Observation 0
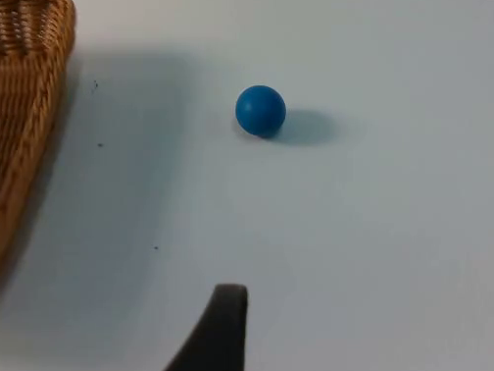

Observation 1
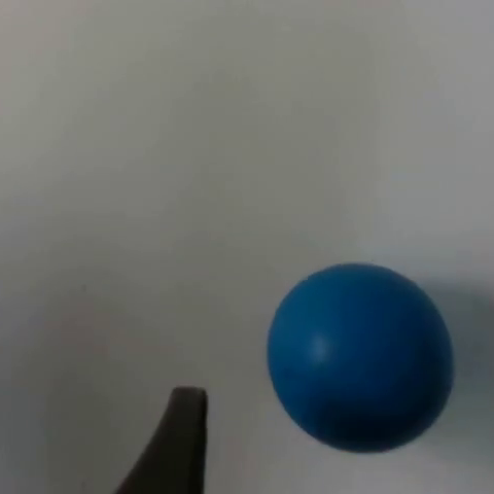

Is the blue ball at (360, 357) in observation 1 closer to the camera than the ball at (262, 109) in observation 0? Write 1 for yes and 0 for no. 1
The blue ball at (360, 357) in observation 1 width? Approx. 1.6 inches
